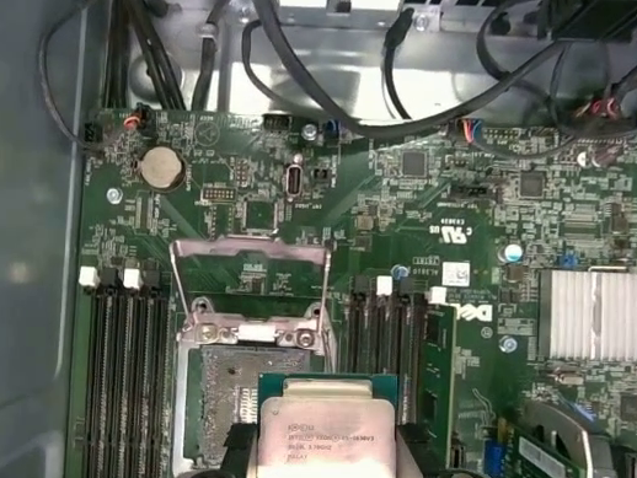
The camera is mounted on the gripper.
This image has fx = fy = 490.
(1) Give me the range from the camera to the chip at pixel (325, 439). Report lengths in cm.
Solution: 15.3 cm
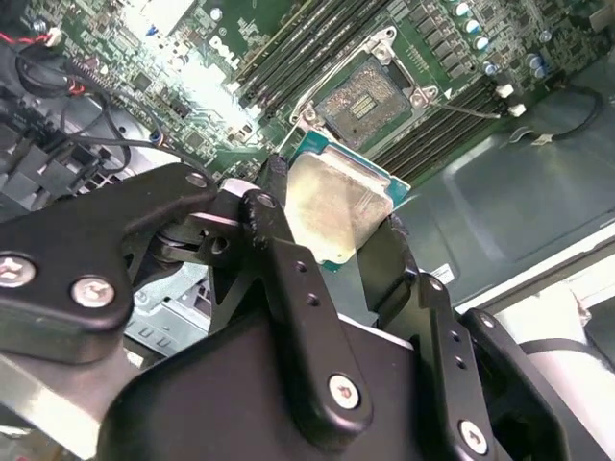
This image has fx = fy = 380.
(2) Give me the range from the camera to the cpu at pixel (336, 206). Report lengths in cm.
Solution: 14.5 cm
